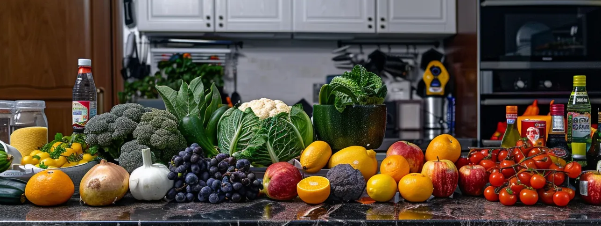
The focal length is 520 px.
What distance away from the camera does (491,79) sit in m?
3.45

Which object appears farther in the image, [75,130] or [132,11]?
[132,11]

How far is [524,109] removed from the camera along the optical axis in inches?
139

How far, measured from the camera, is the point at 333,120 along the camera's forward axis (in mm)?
1524

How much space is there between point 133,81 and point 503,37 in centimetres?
274

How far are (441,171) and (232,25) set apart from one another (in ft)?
9.20

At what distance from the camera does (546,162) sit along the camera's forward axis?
1192mm

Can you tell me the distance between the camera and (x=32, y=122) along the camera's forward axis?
5.23 feet

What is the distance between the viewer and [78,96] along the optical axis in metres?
1.55

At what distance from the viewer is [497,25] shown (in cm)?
343

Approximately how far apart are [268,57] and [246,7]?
0.55 metres

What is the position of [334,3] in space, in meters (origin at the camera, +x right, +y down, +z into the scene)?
(0.24, -0.79, 3.79)

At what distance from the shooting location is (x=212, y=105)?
5.51 ft

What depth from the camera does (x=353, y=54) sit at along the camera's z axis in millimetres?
4180

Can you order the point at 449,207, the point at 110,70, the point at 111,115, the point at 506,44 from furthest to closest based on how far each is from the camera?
1. the point at 110,70
2. the point at 506,44
3. the point at 111,115
4. the point at 449,207

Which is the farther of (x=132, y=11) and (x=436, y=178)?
(x=132, y=11)

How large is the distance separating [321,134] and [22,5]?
317 centimetres

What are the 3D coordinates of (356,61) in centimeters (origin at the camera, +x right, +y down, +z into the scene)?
(45, -41, 420)

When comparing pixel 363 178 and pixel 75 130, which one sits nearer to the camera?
pixel 363 178

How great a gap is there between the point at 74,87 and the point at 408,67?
119 inches

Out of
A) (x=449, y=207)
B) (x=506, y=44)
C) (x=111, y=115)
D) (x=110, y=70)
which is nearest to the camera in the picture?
(x=449, y=207)

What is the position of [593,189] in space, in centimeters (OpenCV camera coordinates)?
(67, 17, 116)

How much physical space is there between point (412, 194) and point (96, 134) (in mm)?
864
